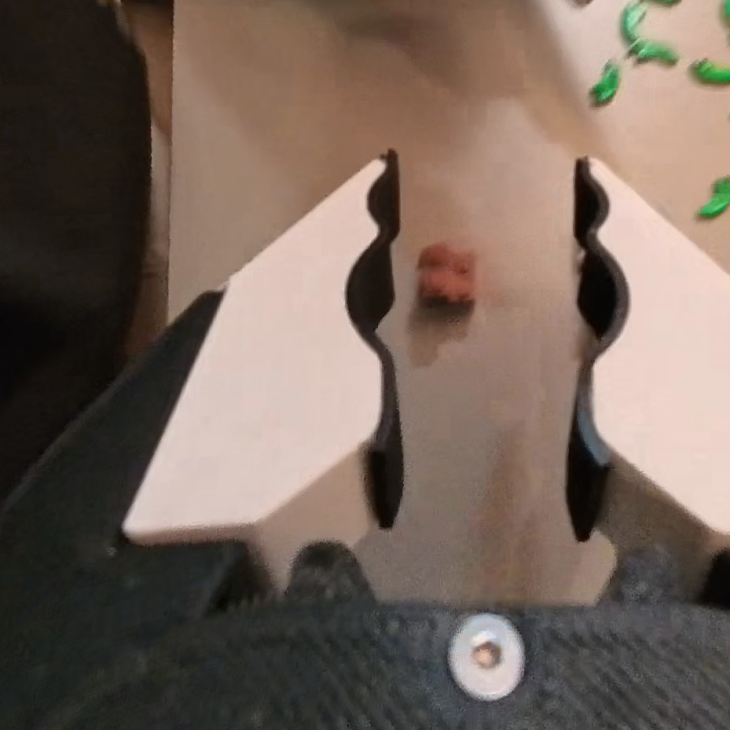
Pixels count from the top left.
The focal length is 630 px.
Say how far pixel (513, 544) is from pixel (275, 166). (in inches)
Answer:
Straight line: 5.8 in.
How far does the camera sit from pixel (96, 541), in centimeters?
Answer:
That's 7.4 cm.
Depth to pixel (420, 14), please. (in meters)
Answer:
It's about 0.220 m away.
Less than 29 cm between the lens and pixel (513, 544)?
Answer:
yep
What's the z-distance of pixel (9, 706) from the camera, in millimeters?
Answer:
Around 64 mm.
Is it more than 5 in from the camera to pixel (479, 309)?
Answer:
yep
